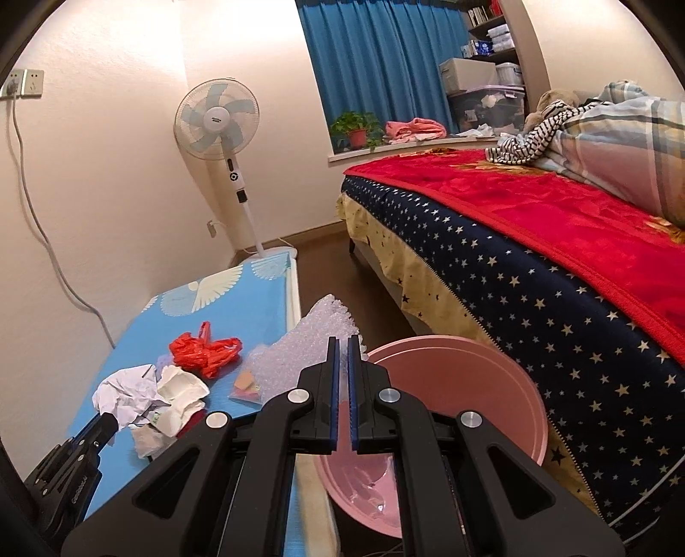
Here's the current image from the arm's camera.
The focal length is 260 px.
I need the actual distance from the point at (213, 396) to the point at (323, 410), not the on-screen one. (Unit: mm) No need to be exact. 304mm
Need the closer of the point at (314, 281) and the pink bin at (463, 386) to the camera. The pink bin at (463, 386)
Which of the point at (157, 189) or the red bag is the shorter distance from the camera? The red bag
